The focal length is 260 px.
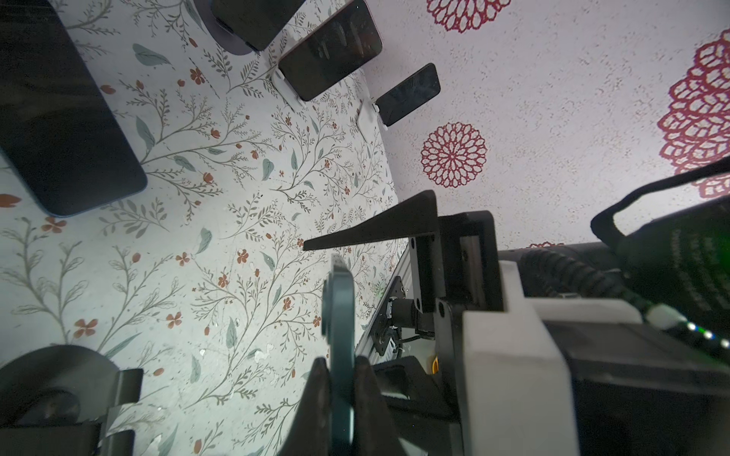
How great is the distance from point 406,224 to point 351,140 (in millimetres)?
477

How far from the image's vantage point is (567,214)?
650 millimetres

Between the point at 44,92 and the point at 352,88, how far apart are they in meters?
0.53

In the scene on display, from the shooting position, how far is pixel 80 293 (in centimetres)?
19.5

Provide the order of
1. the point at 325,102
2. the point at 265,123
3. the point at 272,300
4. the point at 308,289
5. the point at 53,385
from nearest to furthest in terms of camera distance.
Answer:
1. the point at 53,385
2. the point at 272,300
3. the point at 265,123
4. the point at 308,289
5. the point at 325,102

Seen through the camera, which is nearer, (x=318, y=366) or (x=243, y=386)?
(x=318, y=366)

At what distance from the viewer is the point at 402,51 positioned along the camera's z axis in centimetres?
66.8

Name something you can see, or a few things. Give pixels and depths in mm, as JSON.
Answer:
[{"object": "phone", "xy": [338, 308], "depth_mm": 79}]

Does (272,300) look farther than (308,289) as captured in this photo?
No

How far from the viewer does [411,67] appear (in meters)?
0.68

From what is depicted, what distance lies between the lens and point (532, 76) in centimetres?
57.5

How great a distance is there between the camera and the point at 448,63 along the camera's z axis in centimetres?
63.5

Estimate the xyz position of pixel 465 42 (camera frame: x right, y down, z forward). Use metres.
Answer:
(0.292, -0.407, 0.603)

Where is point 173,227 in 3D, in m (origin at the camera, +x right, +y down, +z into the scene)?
(-0.168, 0.001, 0.254)

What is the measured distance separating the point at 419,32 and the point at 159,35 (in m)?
0.59

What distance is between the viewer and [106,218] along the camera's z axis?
21.3cm

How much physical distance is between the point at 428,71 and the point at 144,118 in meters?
0.54

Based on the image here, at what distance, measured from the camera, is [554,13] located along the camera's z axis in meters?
0.52
